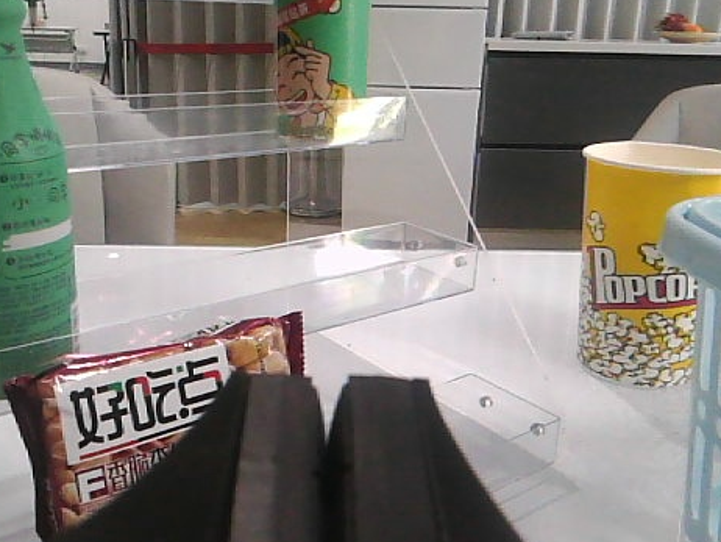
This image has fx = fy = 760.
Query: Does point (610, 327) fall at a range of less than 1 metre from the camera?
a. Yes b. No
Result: a
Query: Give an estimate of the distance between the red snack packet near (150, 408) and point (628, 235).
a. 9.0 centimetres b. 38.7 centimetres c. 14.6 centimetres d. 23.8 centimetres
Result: b
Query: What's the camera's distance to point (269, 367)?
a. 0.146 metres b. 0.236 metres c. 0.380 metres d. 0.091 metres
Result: c
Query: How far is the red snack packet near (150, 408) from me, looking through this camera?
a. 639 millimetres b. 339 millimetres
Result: b
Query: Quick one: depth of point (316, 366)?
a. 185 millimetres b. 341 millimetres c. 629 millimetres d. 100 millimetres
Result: c
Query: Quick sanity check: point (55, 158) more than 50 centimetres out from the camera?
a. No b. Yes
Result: a
